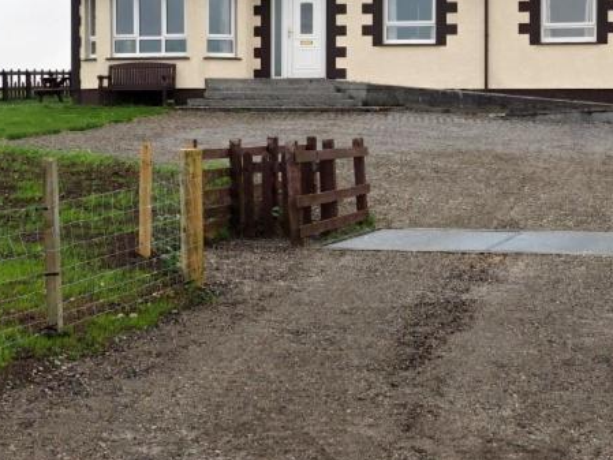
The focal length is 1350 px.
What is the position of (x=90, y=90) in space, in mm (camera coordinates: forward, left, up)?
(34806, 5529, 3576)

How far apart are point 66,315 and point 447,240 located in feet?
18.7

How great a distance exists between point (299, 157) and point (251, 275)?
8.54ft

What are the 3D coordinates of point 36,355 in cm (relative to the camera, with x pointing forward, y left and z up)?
(1043, 205, -95)

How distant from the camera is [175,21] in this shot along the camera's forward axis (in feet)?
111

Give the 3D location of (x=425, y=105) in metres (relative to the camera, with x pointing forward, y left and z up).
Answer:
(32.35, -2.85, 2.98)

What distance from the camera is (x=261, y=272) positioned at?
46.5 feet

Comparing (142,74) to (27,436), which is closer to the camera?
(27,436)

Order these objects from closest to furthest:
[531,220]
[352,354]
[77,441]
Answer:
[77,441] < [352,354] < [531,220]

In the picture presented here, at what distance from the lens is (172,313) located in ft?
40.0

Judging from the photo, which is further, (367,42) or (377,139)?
(367,42)

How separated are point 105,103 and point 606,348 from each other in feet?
82.4

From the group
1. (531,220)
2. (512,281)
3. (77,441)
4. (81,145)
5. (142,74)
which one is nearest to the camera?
(77,441)

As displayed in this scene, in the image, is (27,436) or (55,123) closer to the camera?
(27,436)

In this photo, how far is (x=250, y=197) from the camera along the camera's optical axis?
16.3m

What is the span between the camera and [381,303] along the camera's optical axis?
1231cm

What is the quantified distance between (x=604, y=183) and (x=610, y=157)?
3157 millimetres

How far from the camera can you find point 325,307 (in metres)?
12.2

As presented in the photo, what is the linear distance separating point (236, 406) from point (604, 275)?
18.3 ft

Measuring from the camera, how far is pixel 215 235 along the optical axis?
52.6ft

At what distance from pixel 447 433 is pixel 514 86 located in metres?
26.0

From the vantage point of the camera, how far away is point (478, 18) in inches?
1328

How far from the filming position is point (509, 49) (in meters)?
33.6
